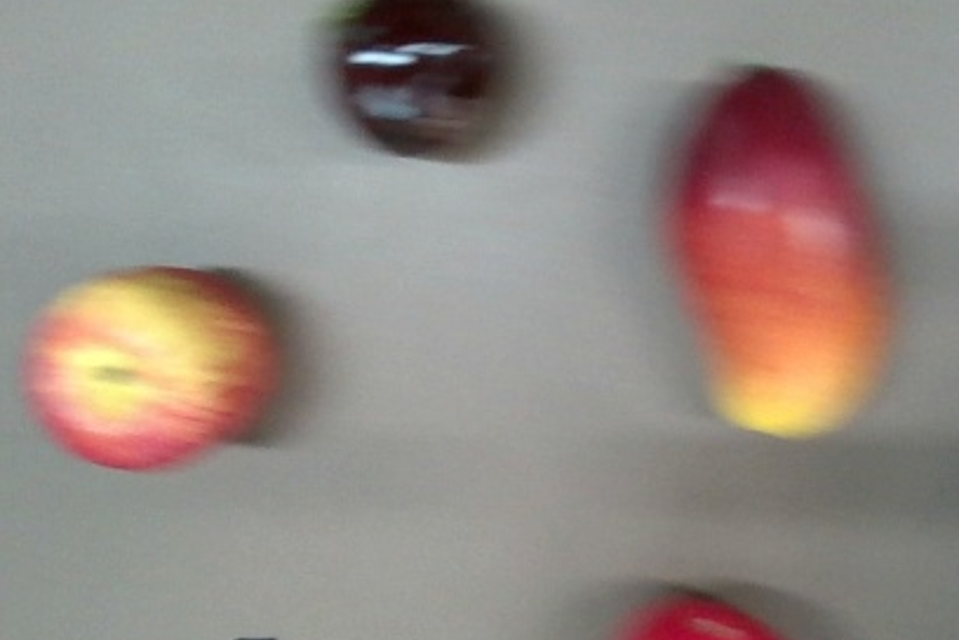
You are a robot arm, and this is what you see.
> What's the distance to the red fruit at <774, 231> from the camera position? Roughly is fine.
0.28 m
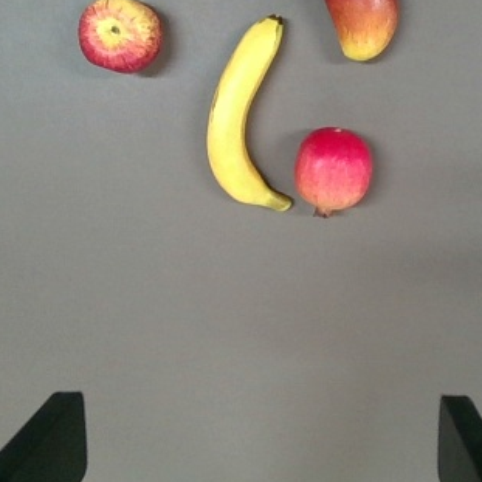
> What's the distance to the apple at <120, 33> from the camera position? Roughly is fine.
0.54 m
